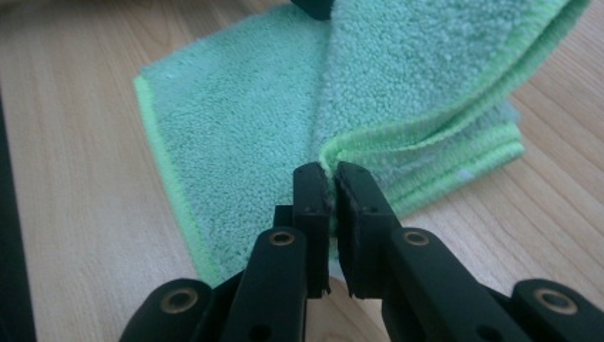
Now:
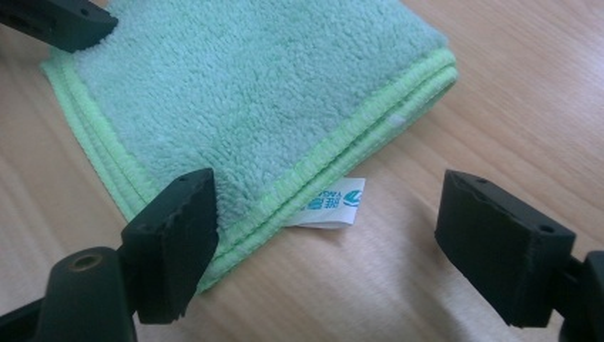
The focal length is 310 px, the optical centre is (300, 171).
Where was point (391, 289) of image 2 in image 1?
hidden
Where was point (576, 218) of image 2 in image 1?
out of view
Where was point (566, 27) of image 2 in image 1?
out of view
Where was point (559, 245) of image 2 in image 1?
on the gripper
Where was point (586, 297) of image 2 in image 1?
on the gripper
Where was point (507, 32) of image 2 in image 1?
out of view
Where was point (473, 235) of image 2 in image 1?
on the gripper
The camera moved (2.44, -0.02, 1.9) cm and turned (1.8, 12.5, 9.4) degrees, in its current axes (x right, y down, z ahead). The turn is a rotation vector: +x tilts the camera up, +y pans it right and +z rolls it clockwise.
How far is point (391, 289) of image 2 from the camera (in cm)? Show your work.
Match in image 1: hidden, so can't triangulate
Depth by eye ≈ 9.9 cm
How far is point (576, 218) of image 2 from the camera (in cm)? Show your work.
Match in image 1: out of view, so can't triangulate
Depth by eye ≈ 10.8 cm
